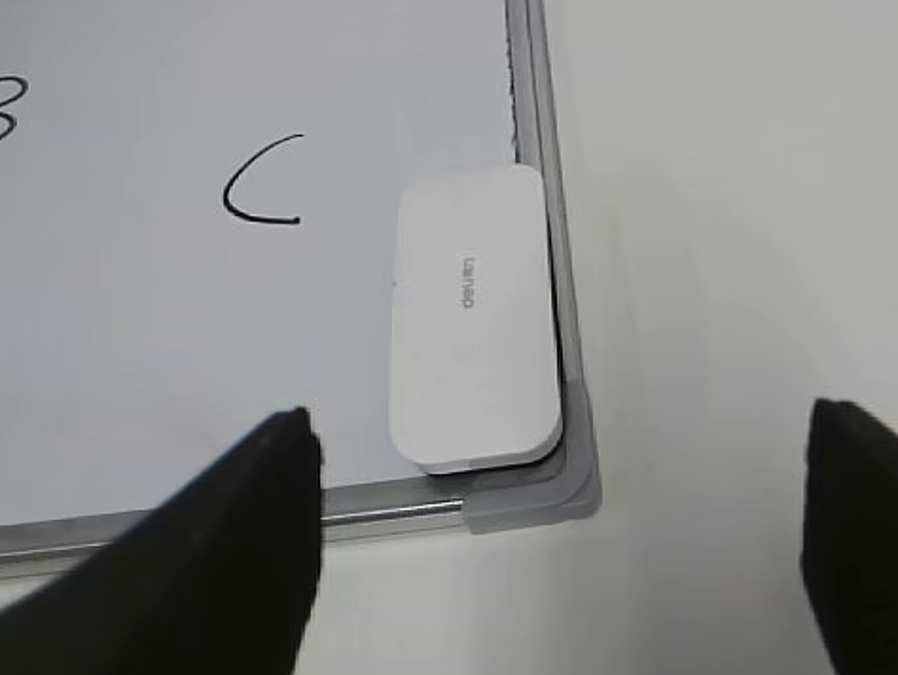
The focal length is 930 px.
What is the forward (approach-axis) distance from the jaw tips to the white plastic eraser at 476,402, in inches?
Answer:
7.0 inches
The gripper must shift which way to line up with the white plastic eraser at 476,402, left or right?
Answer:
left
